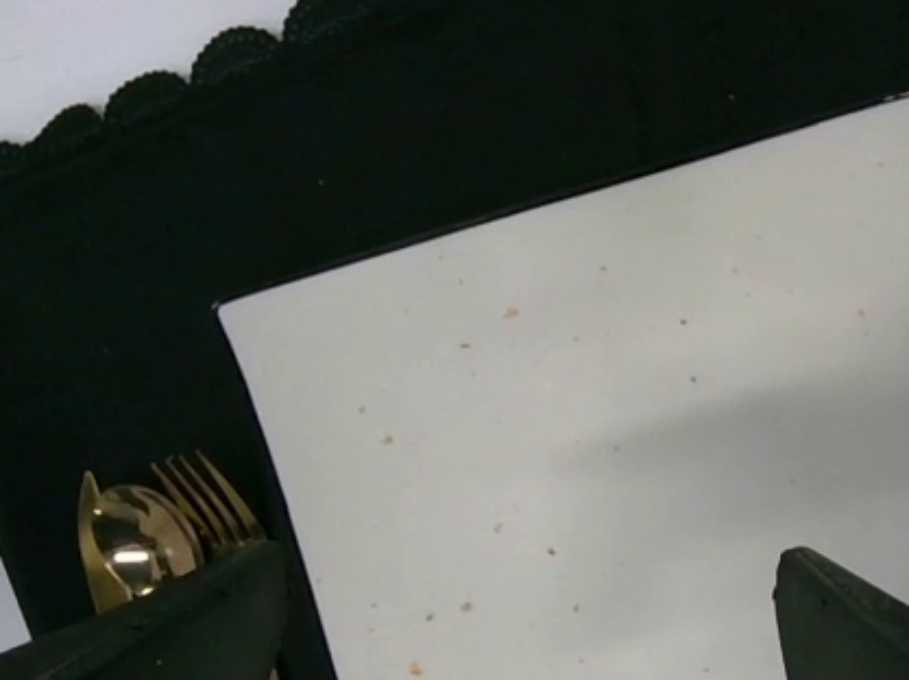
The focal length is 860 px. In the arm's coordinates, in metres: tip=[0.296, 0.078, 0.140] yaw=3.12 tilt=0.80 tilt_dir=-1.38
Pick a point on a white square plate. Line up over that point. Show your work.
White square plate: pixel (556, 423)
Spot straight below the gripper: (625, 485)
Error right in the picture ≈ -0.020 m
Error up in the picture ≈ 0.019 m
Picture right, in the arm's axes = (cos(yaw), sin(yaw)) = (cos(3.12), sin(3.12)) = (-1.000, 0.022)
Picture up, in the arm's axes = (-sin(yaw), cos(yaw)) = (-0.022, -1.000)
Move = error right × picture right + error up × picture up = -0.020 × (-1.000, 0.022) + 0.019 × (-0.022, -1.000) = (0.020, -0.019) m
Goal = tip + move = (0.296, 0.078) + (0.020, -0.019) = (0.316, 0.059) m
Distance to move = √(0.020² + (-0.019)²) = 0.028 m
Lined up before moving (within 0.02 m)? 0.028 ≥ 0.02, so no
